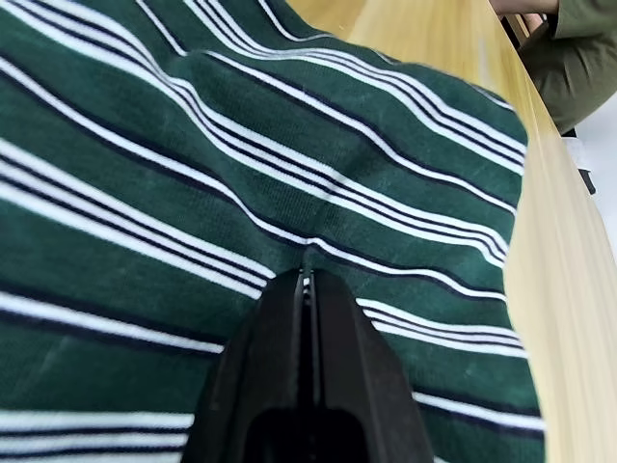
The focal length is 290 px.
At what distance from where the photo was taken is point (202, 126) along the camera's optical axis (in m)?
0.097

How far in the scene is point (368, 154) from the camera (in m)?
0.124

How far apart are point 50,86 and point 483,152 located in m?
0.176

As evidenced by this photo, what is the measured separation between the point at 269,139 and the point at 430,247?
0.268 ft

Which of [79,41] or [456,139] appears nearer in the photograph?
[79,41]

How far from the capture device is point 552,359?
228mm

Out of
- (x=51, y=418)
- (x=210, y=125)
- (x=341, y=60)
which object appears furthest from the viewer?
(x=341, y=60)

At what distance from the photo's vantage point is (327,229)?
4.37 inches

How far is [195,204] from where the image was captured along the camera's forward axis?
0.089 m

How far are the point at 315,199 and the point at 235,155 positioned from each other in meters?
0.033

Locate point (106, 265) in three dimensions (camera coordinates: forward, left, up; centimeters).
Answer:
(7.6, 5.2, -0.4)

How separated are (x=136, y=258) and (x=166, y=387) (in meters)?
0.036

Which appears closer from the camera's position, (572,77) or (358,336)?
(358,336)

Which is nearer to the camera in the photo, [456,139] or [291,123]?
[291,123]

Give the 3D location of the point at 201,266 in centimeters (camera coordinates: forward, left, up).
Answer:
(8.7, 3.2, -0.5)

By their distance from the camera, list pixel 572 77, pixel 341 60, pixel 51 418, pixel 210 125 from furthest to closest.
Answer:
pixel 572 77 → pixel 341 60 → pixel 210 125 → pixel 51 418

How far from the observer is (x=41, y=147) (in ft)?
0.237

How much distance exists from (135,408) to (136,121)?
0.257 feet

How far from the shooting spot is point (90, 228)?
7.6 cm

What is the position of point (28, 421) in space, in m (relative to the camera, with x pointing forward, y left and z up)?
(0.062, 0.061, -0.037)

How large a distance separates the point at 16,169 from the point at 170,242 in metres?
0.037

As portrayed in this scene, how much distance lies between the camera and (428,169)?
13.6 cm

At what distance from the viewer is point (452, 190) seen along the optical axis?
0.141 metres
